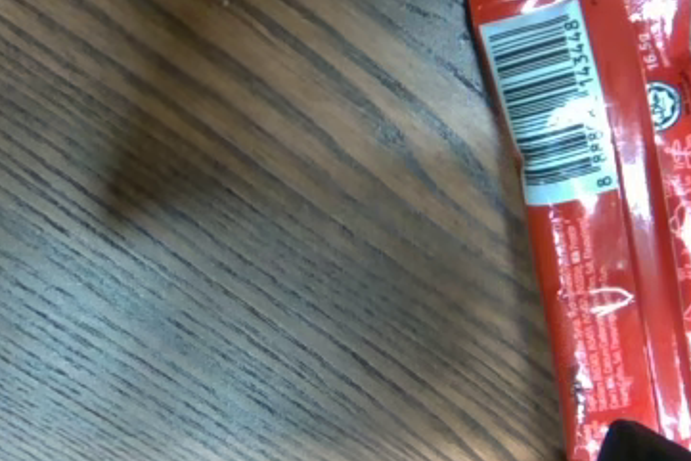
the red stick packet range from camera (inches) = 4
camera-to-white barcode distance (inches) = 4
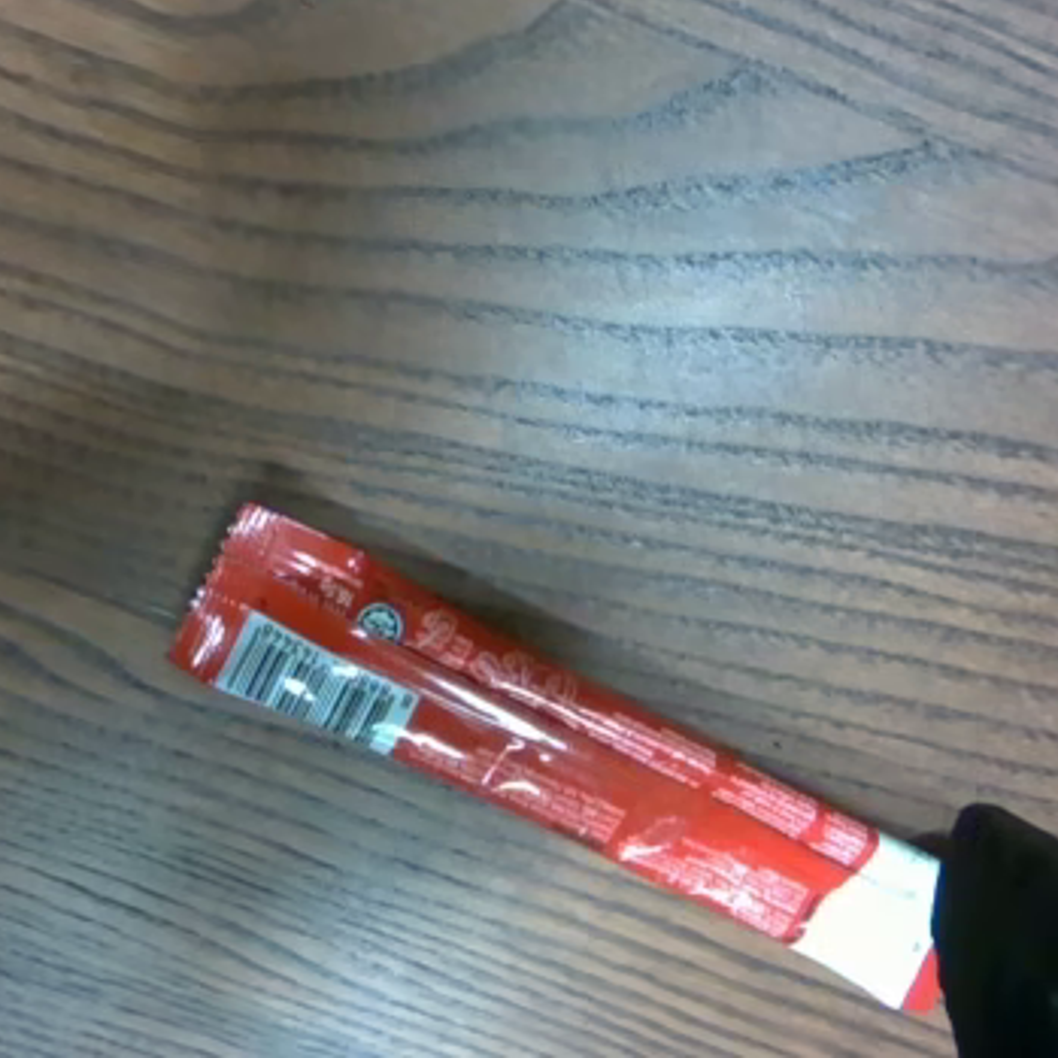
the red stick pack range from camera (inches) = 7
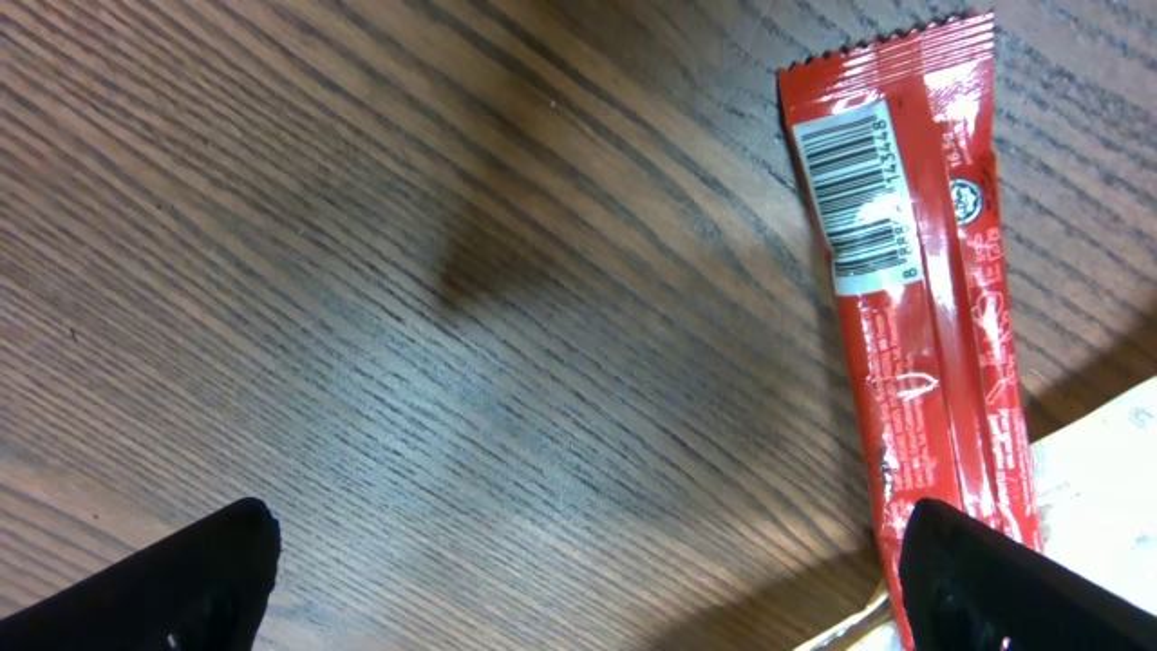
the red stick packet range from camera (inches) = 4
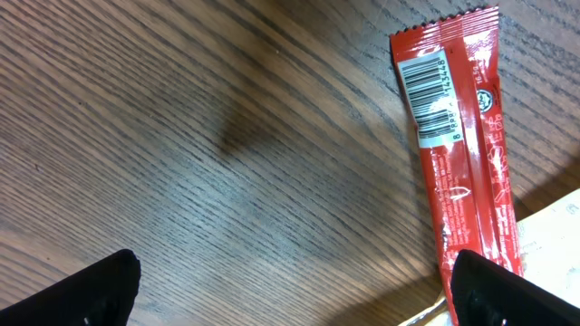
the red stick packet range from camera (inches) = 4
